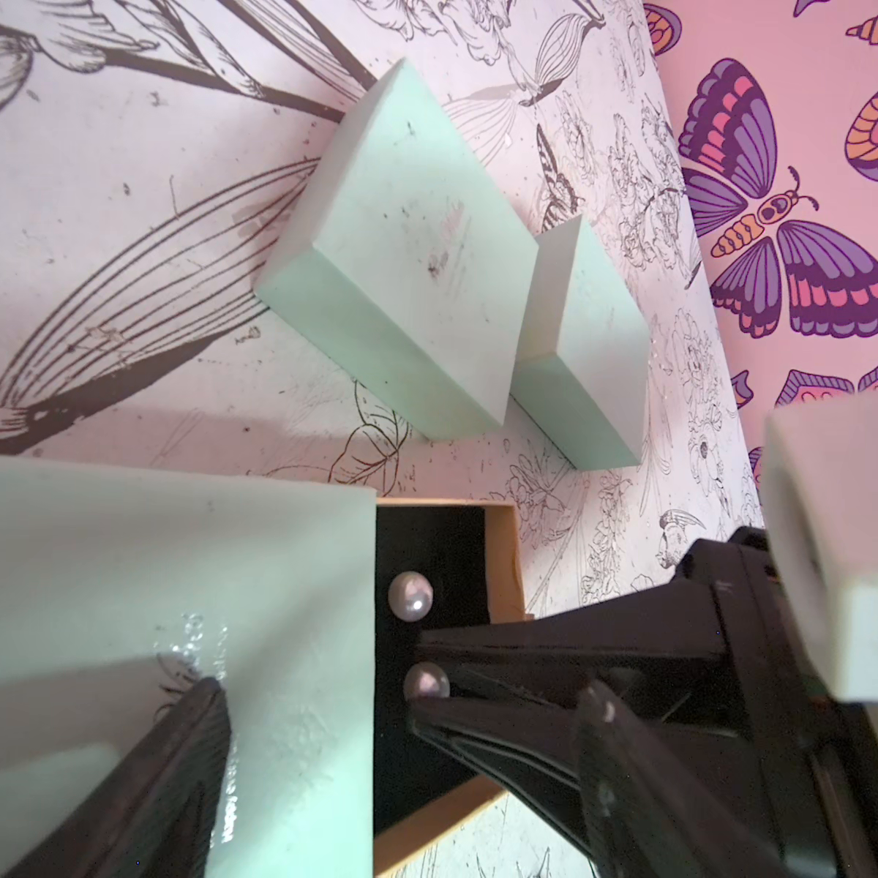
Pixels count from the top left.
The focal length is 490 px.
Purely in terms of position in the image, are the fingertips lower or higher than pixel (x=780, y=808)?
Higher.
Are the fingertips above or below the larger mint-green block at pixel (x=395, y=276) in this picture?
Below.
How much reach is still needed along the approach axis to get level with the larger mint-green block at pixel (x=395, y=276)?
0.093m.
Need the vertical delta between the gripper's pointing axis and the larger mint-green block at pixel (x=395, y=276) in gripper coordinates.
0.060m up.
